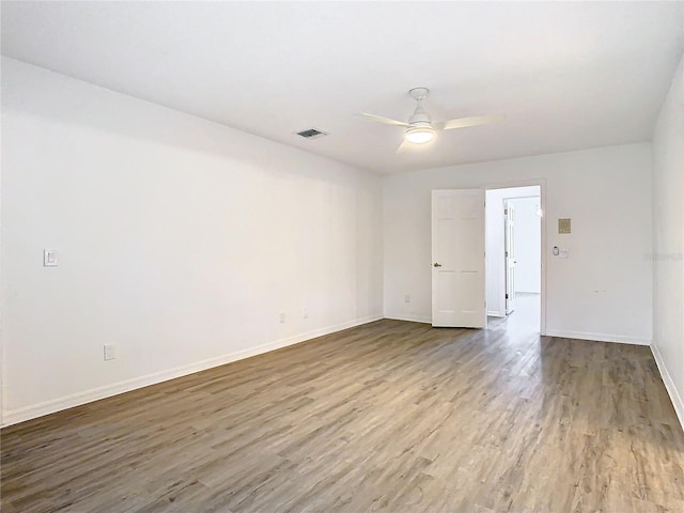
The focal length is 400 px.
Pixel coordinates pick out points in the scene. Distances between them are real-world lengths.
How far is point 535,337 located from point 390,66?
428 centimetres

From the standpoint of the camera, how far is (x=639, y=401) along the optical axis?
125 inches

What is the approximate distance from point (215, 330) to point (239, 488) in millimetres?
2290

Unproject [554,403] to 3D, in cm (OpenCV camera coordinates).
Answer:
(168, 116, 314)

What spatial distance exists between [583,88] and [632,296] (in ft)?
10.1

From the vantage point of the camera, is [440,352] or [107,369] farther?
[440,352]

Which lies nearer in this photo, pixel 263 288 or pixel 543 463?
pixel 543 463

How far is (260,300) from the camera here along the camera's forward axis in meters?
4.66

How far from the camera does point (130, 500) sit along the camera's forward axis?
196 centimetres

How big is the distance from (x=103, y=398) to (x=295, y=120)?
119 inches

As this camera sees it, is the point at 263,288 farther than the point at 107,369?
Yes

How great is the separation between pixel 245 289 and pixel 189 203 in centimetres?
112

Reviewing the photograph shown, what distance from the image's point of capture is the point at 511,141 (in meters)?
4.84

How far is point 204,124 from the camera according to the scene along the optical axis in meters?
4.02

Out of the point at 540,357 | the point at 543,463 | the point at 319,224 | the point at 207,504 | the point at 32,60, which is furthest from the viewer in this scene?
the point at 319,224

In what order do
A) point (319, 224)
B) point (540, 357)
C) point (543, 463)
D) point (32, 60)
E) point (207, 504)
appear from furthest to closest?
1. point (319, 224)
2. point (540, 357)
3. point (32, 60)
4. point (543, 463)
5. point (207, 504)

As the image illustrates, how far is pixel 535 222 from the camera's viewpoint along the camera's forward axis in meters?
10.7

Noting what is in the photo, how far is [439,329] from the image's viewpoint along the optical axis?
19.8ft

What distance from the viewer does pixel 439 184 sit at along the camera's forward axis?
6414 millimetres

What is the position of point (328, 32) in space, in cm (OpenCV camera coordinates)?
(-8, -136, 242)

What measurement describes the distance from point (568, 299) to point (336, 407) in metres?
3.96

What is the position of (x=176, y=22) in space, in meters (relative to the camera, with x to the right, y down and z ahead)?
(-0.96, -1.36, 2.33)

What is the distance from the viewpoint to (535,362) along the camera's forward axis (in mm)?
4266
